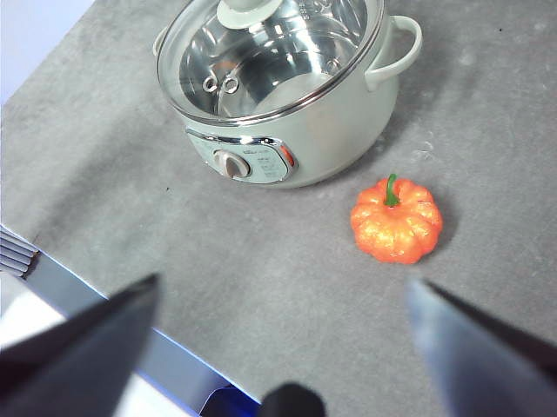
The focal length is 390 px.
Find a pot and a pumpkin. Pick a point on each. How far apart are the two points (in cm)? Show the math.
Pot: at (312, 129), depth ~ 36.1 cm
Pumpkin: at (397, 221), depth ~ 35.3 cm
Difference across the image ~ 11.3 cm
Depth difference = 36.1 - 35.3 = 0.8 cm
Straight-line distance = sqrt(difference across the image**2 + depth difference**2) = sqrt(11.3**2 + 0.8**2) = 11.3 cm
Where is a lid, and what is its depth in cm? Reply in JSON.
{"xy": [269, 51], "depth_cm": 50.9}
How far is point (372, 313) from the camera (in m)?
0.37
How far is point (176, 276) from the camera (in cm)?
45.8
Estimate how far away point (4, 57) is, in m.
0.75
